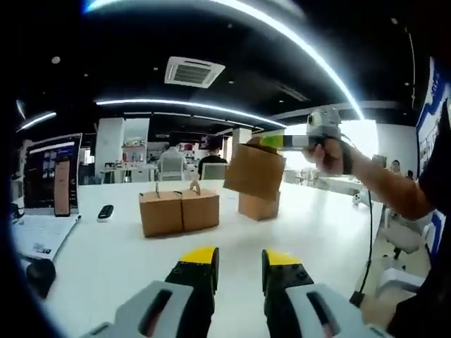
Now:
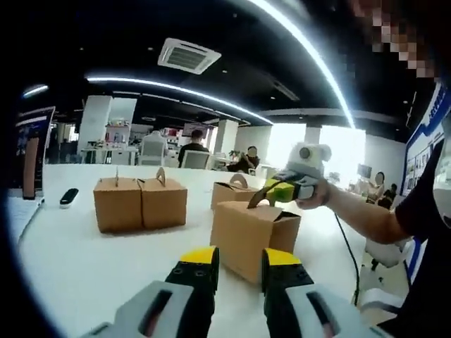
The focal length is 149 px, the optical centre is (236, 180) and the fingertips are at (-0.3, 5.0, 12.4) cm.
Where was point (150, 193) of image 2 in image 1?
[189, 201]
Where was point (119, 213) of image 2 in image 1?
[162, 219]
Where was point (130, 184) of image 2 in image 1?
[170, 195]
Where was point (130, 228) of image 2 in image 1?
[171, 231]
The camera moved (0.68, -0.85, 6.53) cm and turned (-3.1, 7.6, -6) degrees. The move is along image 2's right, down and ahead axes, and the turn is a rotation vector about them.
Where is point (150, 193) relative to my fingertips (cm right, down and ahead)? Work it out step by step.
Match in image 1: (189, 201)
Lens distortion: too large to triangulate
Depth by eye ≈ 24.1 cm
Right of the camera ≈ -15.8 cm
Down from the camera ≈ 2.3 cm
From the fingertips = (right, down, depth) − fingertips = (-15.8, 2.3, 24.1) − (-0.3, 5.0, 12.4) = (-15.5, -2.7, 11.7) cm
If I closed now, would that point be between the fingertips? no
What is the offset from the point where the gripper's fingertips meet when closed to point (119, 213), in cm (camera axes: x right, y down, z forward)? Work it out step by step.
Match in image 1: (162, 219)
Lens distortion: too large to triangulate
Depth by eye ≈ 20.4 cm
Right of the camera ≈ -21.2 cm
Down from the camera ≈ 5.8 cm
From the fingertips = (right, down, depth) − fingertips = (-21.2, 5.8, 20.4) − (-0.3, 5.0, 12.4) = (-20.9, 0.8, 8.0) cm
If I closed now, would that point be between the fingertips? no
